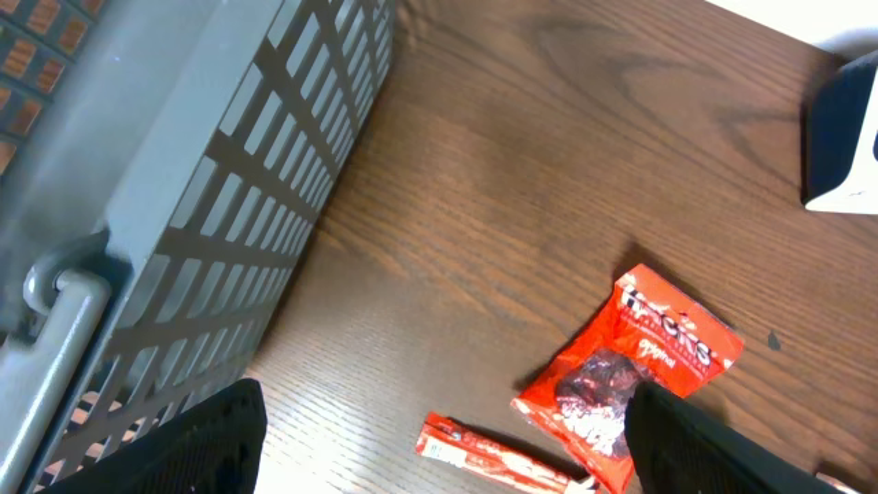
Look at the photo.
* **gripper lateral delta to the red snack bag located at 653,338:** Right 0.166 metres.
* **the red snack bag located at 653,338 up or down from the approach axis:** Down.
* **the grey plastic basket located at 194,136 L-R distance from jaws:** Left 0.066 metres.
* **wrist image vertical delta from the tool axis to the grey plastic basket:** Up 0.046 metres.
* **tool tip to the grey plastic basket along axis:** 0.050 metres.
